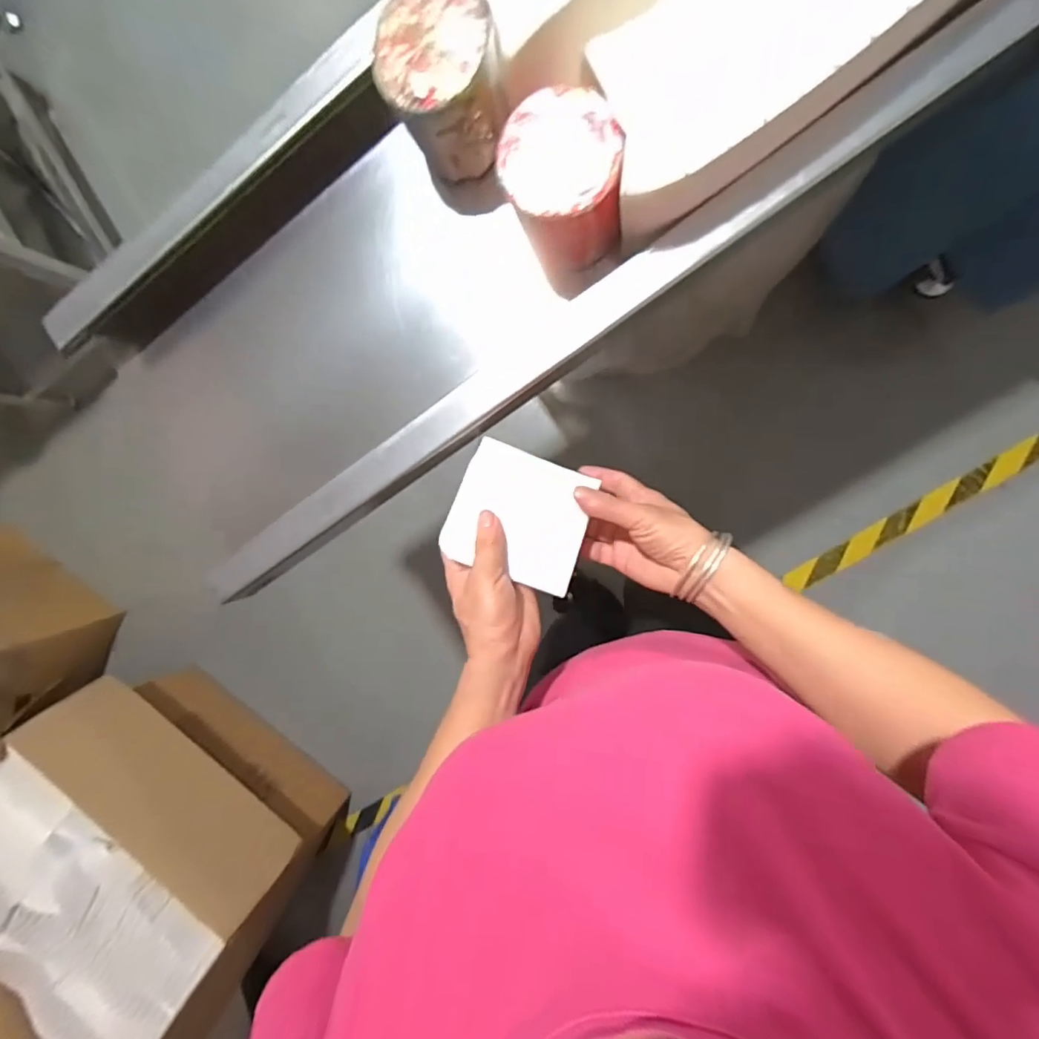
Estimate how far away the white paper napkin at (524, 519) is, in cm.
44.1
